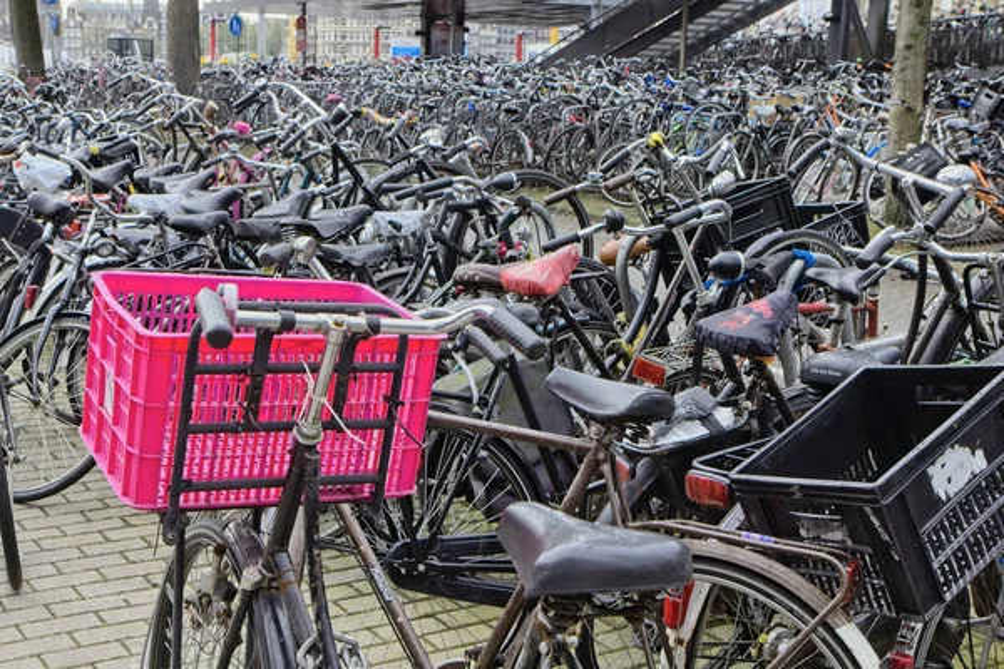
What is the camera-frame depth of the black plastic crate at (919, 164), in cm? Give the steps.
Opposite edges: (923, 142), (922, 205)
Physical span across the view ≈ 29.8 cm
Span in the image = √((923 − 922)² + (205 − 142)²) = 63 px
Focal length ≈ 1320 px
Distance from the camera = focal length × physical span ÷ span in the image = 1320 × 29.8 ÷ 63 = 624.4 cm
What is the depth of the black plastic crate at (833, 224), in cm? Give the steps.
Opposite edges: (800, 226), (868, 224)
Physical span across the view ≈ 34.0 cm
Span in the image = √((868 − 800)² + (226 − 224)²) = 68 px
Distance from the camera = focal length × physical span ÷ span in the image = 1320 × 34.0 ÷ 68 = 660.0 cm
